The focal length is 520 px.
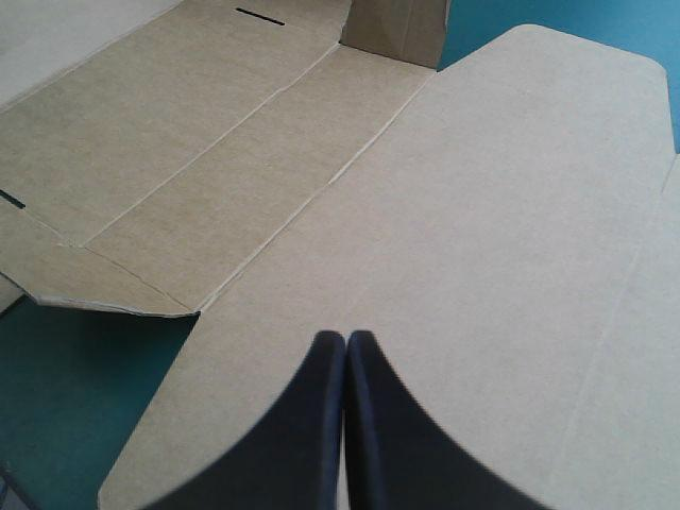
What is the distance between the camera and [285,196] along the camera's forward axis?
341mm

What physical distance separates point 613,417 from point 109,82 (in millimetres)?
411

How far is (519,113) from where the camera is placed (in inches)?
15.55

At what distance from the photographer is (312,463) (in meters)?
0.069

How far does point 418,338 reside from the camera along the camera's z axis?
10.78 inches

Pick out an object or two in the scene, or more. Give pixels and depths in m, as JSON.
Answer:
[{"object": "lid", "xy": [479, 190], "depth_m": 0.342}]

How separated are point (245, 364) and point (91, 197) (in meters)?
0.162

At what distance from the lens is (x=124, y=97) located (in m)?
0.409

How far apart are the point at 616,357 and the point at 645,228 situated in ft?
0.320

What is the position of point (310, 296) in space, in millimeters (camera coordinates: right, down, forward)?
(-15, 37, 290)

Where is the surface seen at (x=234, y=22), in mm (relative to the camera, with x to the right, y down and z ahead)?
(-94, -188, 479)

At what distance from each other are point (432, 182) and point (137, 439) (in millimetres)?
227

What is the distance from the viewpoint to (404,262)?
1.001 ft

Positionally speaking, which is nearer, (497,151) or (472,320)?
(472,320)

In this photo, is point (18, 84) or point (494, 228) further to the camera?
point (18, 84)

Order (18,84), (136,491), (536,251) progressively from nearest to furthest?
(136,491), (536,251), (18,84)

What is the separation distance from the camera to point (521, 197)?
33.9 centimetres

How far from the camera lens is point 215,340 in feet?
0.899
